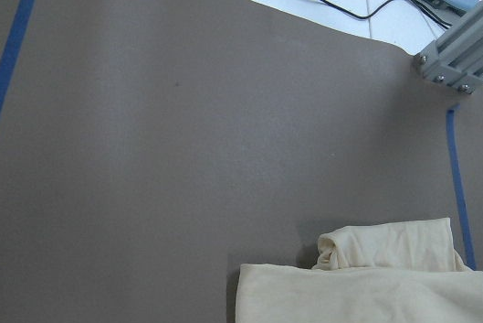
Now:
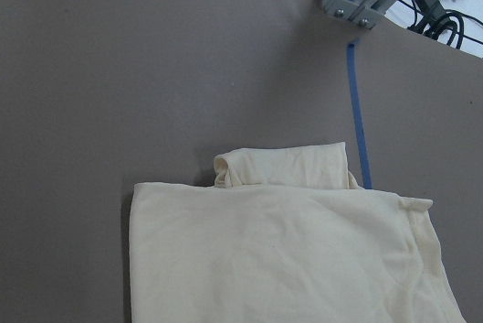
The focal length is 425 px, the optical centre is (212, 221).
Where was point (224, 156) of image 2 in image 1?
[330, 236]
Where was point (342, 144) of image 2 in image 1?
[447, 219]
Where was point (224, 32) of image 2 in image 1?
[324, 101]
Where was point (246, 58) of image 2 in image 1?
[346, 127]
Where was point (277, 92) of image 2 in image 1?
[378, 163]
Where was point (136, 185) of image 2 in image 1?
[243, 265]
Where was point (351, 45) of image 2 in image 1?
[451, 111]
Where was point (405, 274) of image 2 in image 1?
out of view
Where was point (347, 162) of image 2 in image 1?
[452, 240]
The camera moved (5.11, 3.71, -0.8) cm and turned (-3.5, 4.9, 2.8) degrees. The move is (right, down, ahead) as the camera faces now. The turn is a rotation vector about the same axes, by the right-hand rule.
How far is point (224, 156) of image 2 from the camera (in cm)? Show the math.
In image 1: (330, 236)
Lens distortion: small
Without the rotation = (330, 236) rotated by (3.5, -4.9, -2.8) degrees = (292, 205)
Parallax in x = 292 - 224 = 68 px
Pixels from centre = 292 - 212 = 80 px
Depth = (focal length * move right - pixels from centre * move ahead) / parallax = (425 * 5.11 - 80 * (-0.8)) / 68 = (2171.75 - (-64)) / 68 = 2235.75 / 68 = 32.9 cm
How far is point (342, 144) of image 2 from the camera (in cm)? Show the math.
In image 1: (447, 219)
Lens distortion: small
Without the rotation = (447, 219) rotated by (3.5, -4.9, -2.8) degrees = (401, 183)
Parallax in x = 401 - 342 = 59 px
Pixels from centre = 401 - 212 = 189 px
Depth = (focal length * move right - pixels from centre * move ahead) / parallax = (425 * 5.11 - 189 * (-0.8)) / 59 = (2171.75 - (-151.2)) / 59 = 2322.95 / 59 = 39.4 cm
